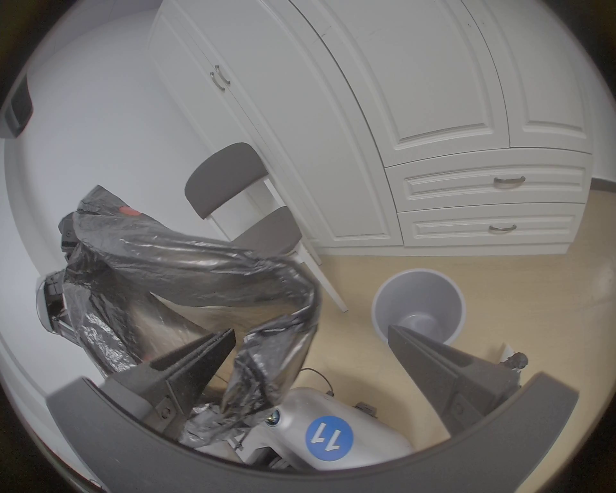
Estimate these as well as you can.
Could you work out the distance between the point at (x=371, y=142) and the point at (x=171, y=211), in mm? Roughly is fine.
1016

For this image, determine the depth of the point at (x=371, y=142). Answer in mm. Roughly is fine.
442

From where this photo was taken, how far away is the point at (x=230, y=163), in mm? Roughly is fine.
632

Give the 3D distance separating the point at (x=230, y=163) and the point at (x=181, y=190). Answer in mm. Roughly is fine.
400

How far off is the point at (x=278, y=158) from whoever took this picture, in mm? Roughly is fine.
651

